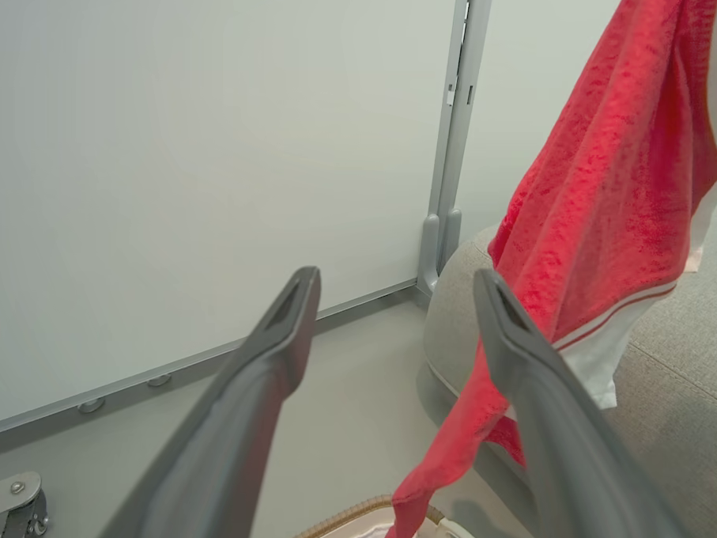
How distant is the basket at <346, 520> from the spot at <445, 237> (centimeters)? 63.3 cm
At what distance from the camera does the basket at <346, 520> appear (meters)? 0.400 m
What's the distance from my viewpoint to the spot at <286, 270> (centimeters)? 70.7 cm
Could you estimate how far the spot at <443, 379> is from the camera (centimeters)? 59.4 cm
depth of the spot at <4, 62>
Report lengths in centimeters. 38.9 cm
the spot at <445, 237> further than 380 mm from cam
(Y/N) Y
